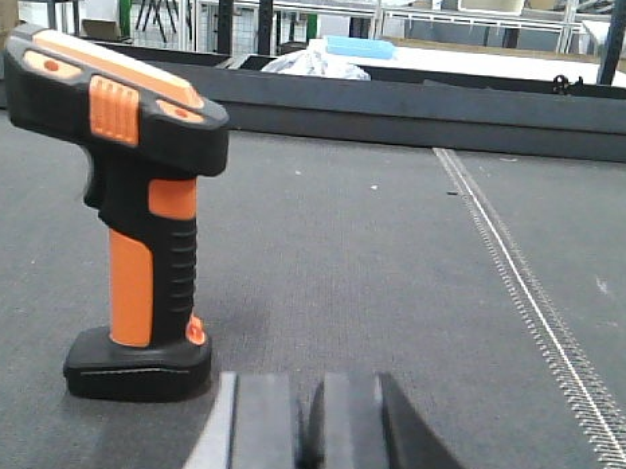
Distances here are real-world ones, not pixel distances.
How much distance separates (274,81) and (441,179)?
275 millimetres

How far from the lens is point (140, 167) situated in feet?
1.054

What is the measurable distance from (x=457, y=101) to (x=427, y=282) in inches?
17.59

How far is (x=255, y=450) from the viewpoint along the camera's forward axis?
3.57 inches

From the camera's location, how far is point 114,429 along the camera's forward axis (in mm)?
341

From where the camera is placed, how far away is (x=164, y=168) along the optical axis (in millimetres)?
323

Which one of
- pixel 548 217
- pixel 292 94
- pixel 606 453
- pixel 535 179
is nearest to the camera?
pixel 606 453

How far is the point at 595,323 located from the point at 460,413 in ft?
0.554

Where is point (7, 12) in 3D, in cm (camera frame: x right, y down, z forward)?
(-50.7, -36.8, 111.7)

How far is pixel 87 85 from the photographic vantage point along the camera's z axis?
0.960 feet

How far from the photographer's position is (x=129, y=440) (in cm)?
33.5

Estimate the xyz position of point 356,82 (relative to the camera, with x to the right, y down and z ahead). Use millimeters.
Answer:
(59, -207, 914)

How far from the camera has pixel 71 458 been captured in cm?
32.0

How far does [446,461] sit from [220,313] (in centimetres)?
38.1

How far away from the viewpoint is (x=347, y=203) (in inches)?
27.31

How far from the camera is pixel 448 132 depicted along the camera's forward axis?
3.038 ft

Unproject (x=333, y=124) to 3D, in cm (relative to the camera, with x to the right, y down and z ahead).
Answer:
(2.8, -15.3, 92.8)

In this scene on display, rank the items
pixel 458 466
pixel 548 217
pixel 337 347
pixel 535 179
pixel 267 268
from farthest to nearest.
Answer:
pixel 535 179, pixel 548 217, pixel 267 268, pixel 337 347, pixel 458 466

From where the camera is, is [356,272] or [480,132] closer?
[356,272]

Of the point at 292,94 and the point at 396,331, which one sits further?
the point at 292,94

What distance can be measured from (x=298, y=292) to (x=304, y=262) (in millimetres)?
53

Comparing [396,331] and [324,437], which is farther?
[396,331]

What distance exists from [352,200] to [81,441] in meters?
0.424
